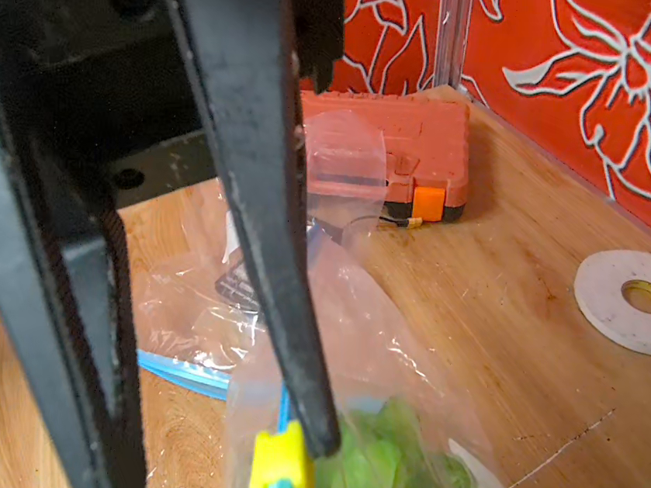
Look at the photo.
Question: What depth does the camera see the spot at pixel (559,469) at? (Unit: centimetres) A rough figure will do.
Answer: 41 cm

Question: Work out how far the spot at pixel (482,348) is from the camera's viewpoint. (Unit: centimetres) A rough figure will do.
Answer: 50 cm

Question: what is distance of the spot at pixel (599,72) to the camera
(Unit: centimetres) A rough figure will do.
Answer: 64 cm

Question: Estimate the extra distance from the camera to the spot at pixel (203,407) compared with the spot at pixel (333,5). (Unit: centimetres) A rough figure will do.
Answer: 33 cm

